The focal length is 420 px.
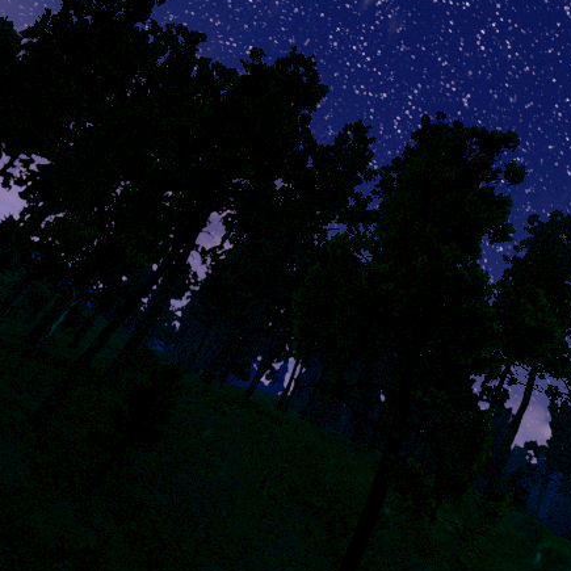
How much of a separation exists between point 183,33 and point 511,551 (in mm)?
57998

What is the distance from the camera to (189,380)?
38033 millimetres

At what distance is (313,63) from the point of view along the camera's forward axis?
131 feet

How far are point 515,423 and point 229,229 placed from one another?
61319mm

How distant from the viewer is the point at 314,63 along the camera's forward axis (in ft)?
132

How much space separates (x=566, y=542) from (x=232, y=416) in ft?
96.6

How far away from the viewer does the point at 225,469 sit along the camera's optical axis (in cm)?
2721

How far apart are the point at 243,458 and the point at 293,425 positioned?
26.8 ft

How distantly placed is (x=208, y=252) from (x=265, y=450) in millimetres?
15754

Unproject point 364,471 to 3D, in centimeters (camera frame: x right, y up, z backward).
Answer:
(672, -1554, -3707)

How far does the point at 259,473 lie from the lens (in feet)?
94.4

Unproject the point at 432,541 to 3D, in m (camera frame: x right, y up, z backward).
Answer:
(10.73, -18.38, -32.13)

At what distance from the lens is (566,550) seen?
3477cm

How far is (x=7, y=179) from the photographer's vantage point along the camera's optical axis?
52677 millimetres

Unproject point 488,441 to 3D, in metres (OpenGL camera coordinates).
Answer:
(5.54, -4.19, -11.68)

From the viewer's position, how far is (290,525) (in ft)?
85.2

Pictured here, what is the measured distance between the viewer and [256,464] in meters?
29.1

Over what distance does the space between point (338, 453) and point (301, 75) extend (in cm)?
3606
